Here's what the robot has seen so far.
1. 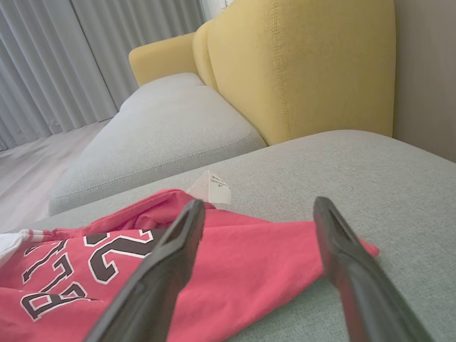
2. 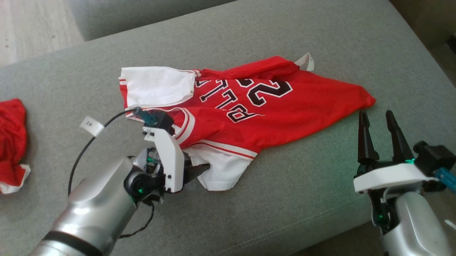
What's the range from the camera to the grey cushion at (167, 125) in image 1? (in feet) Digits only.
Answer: 2.8
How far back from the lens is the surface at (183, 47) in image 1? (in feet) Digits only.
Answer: 9.0
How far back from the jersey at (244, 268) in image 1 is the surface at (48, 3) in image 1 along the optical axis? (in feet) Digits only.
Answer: 9.8
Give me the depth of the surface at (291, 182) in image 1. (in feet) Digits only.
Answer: 1.1
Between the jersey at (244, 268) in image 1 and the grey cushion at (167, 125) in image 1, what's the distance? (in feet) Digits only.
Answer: 2.3
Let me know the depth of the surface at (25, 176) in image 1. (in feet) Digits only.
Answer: 7.3
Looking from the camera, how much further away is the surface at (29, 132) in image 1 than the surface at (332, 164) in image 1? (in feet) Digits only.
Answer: 10.7
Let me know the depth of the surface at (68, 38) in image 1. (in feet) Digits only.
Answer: 11.0
